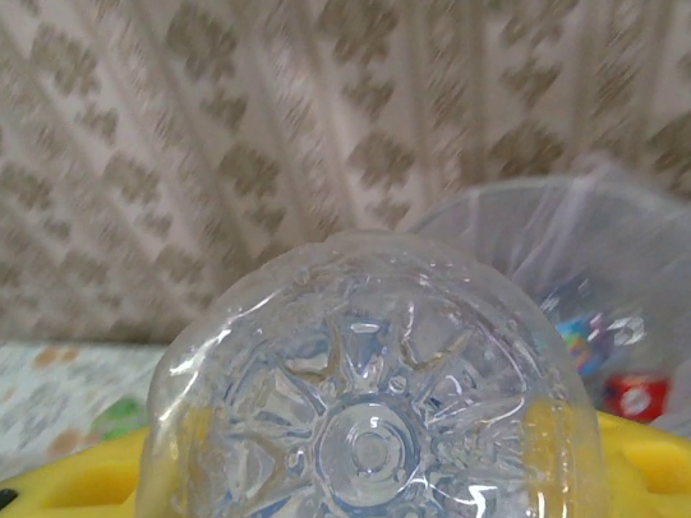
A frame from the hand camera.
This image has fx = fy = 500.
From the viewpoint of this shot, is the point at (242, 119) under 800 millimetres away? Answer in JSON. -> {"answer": true}
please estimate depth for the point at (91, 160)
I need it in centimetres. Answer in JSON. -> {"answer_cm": 55.4}
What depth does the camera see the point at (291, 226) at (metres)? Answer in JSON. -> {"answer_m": 0.576}
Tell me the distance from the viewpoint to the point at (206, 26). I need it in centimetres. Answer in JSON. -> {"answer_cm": 42.7}
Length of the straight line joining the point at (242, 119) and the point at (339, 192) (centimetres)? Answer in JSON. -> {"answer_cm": 12.2}
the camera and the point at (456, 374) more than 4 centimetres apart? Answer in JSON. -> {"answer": true}
